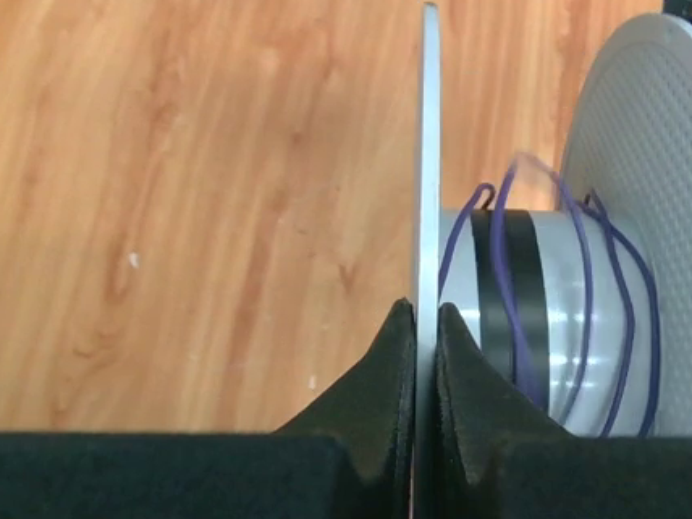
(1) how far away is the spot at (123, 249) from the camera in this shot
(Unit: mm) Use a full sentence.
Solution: From the viewpoint of this photo, the spot at (123, 249) is 517 mm away.
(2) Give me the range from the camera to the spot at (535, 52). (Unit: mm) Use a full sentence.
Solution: From the viewpoint of this photo, the spot at (535, 52) is 521 mm away.
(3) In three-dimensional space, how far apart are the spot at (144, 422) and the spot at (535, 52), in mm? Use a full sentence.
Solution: Measured point to point, the spot at (144, 422) and the spot at (535, 52) are 390 mm apart.
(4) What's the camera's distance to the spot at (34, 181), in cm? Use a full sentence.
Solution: From the viewpoint of this photo, the spot at (34, 181) is 53.0 cm away.
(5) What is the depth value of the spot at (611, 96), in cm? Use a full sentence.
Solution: The spot at (611, 96) is at a depth of 20.3 cm.
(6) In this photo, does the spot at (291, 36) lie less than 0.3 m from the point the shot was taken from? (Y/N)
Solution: N
